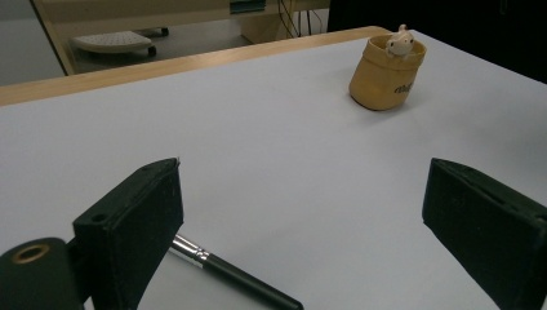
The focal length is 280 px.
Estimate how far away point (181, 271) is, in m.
0.200
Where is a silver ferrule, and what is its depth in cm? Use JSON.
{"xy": [185, 248], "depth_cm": 20.8}
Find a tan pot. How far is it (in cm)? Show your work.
Pixel: (385, 75)
Endpoints: (361, 61), (412, 83)
Apparent size = √((412 - 361)² + (83 - 61)²) = 56 px
Actual size ≈ 7.1 cm
Distance = focal length × actual size / apparent size = 280 × 7.1 / 56 = 35.5 cm
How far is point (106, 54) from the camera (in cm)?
175.0
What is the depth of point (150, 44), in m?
1.728
